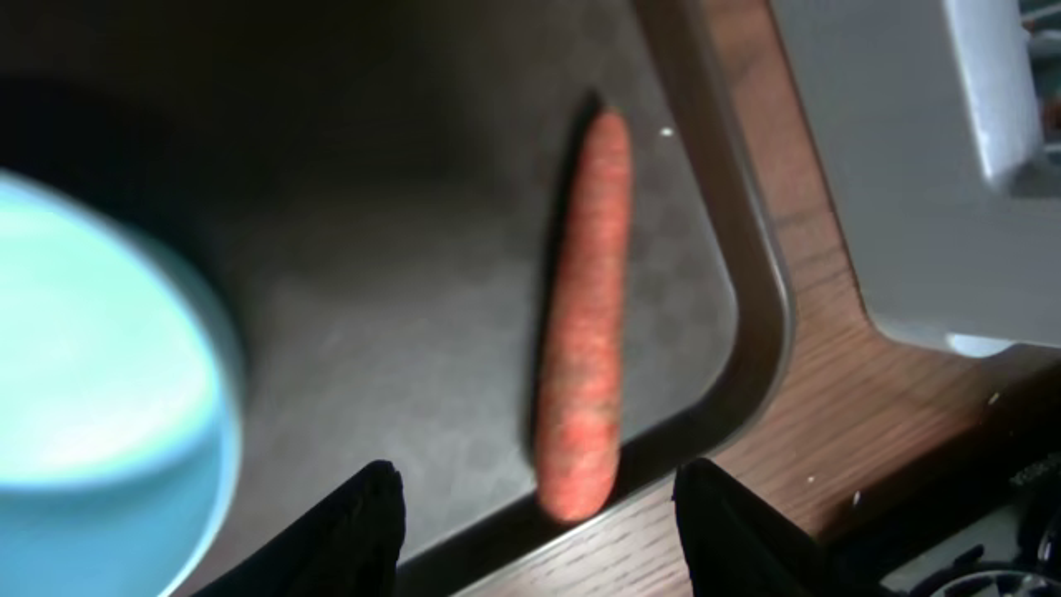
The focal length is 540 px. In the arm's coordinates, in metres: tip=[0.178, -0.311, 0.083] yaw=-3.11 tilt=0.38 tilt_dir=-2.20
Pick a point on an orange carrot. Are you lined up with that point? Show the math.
Orange carrot: at (576, 450)
Spot straight below the gripper: (467, 359)
Error right in the image ≈ 0.029 m
Error up in the image ≈ -0.024 m
Image right, in the arm's axes = (cos(yaw), sin(yaw)) = (cos(-3.11), sin(-3.11)) = (-1.000, -0.032)
Image up, in the arm's axes = (-sin(yaw), cos(yaw)) = (0.032, -1.000)
Move = error right × image right + error up × image up = 0.029 × (-1.000, -0.032) + (-0.024) × (0.032, -1.000) = (-0.030, 0.023) m
New position = tip + move = (0.178, -0.311) + (-0.030, 0.023) = (0.148, -0.288) m
Distance to move = √((-0.030)² + 0.023²) = 0.038 m
Lined up (within 0.02 m)? 0.038 ≥ 0.02, so no
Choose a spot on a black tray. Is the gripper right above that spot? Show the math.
Black tray: at (329, 140)
Spot straight below the gripper: (467, 359)
Error right in the image ≈ -0.041 m
Error up in the image ≈ 0.069 m
Image right, in the arm's axes = (cos(yaw), sin(yaw)) = (cos(-3.11), sin(-3.11)) = (-1.000, -0.032)
Image up, in the arm's axes = (-sin(yaw), cos(yaw)) = (0.032, -1.000)
Move = error right × image right + error up × image up = -0.041 × (-1.000, -0.032) + 0.069 × (0.032, -1.000) = (0.043, -0.068) m
New position = tip + move = (0.178, -0.311) + (0.043, -0.068) = (0.221, -0.379) m
Distance to move = √(0.043² + (-0.068)²) = 0.080 m
Lined up (within 0.02 m)? 0.080 ≥ 0.02, so no
